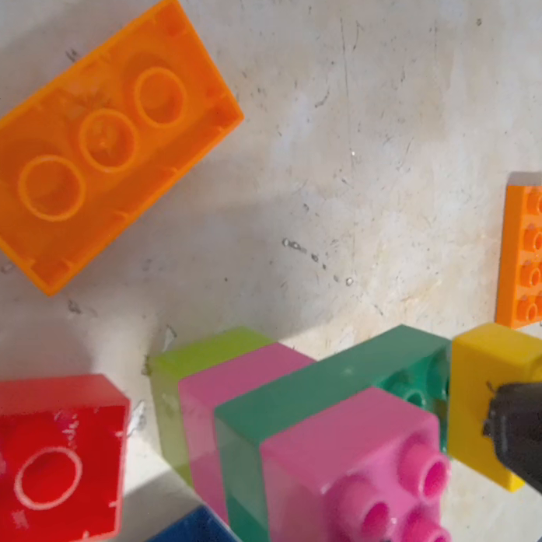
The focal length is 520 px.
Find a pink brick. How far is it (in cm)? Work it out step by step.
Location: (354, 466)
Edges: (269, 523), (439, 501)
Apparent size = √((439 − 269)² + (523 − 501)²) = 171 px
Real size ≈ 3.2 cm
Distance = focal length × real size ÷ apparent size = 520 × 3.2 ÷ 171 = 9.7 cm
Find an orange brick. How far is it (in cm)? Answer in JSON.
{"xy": [64, 172], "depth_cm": 11.3}
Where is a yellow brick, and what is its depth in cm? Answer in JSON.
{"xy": [500, 356], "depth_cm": 11.5}
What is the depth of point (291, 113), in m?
0.159
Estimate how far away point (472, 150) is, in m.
0.219
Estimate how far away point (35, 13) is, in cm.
11.4
